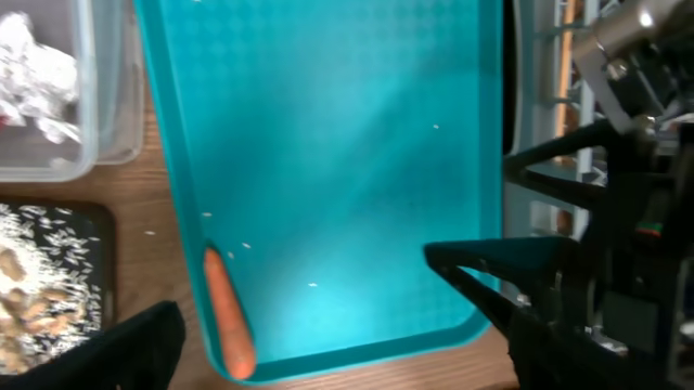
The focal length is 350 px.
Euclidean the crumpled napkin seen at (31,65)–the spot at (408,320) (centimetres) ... 39.1
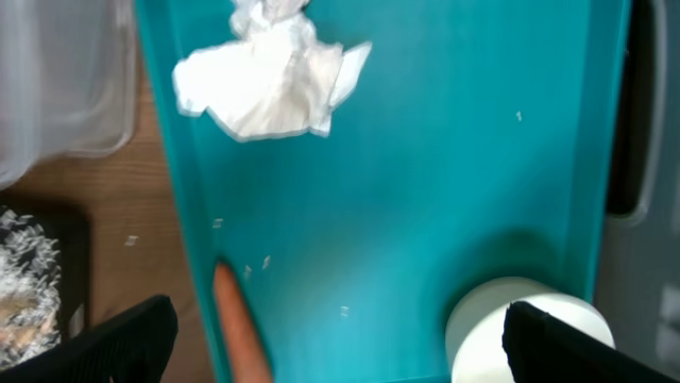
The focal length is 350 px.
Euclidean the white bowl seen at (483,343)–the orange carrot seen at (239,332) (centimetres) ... 17.6
